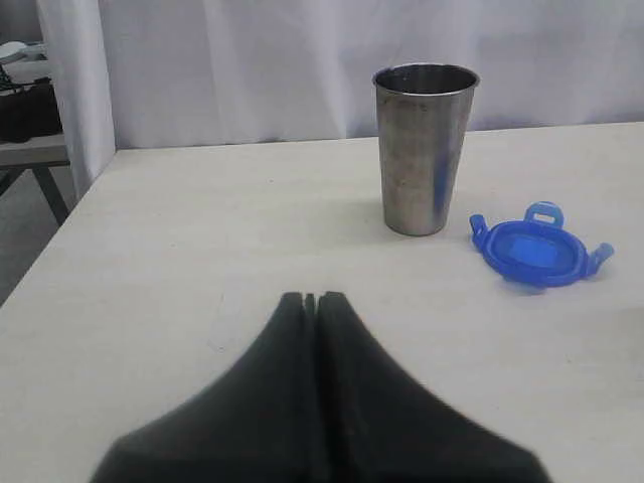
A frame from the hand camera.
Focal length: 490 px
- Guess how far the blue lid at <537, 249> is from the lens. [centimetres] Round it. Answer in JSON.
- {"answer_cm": 44}
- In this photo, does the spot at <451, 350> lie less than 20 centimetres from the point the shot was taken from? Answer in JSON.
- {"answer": false}
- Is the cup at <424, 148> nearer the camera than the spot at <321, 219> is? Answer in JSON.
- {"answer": true}
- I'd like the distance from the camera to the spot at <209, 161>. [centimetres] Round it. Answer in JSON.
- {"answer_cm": 64}
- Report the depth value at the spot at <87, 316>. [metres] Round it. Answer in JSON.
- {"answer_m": 0.40}
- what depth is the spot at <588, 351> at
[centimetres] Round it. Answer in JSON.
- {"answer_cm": 34}
